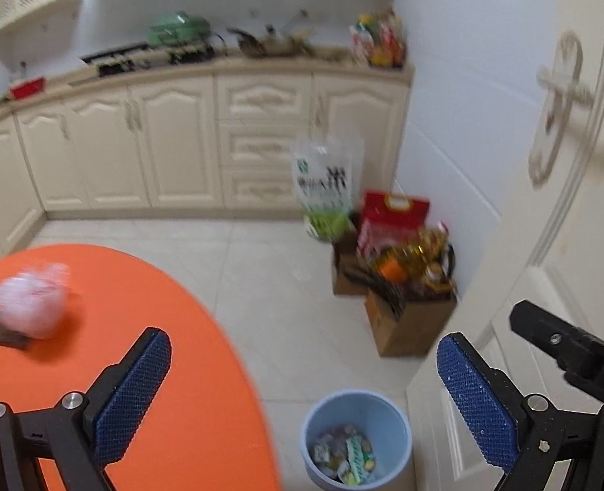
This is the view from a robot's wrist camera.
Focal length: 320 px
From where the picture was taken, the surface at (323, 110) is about 122 cm away.
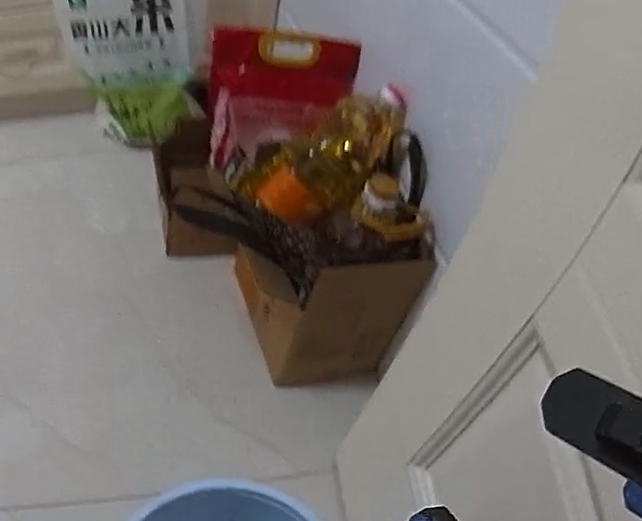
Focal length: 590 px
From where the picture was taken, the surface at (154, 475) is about 76 cm away.
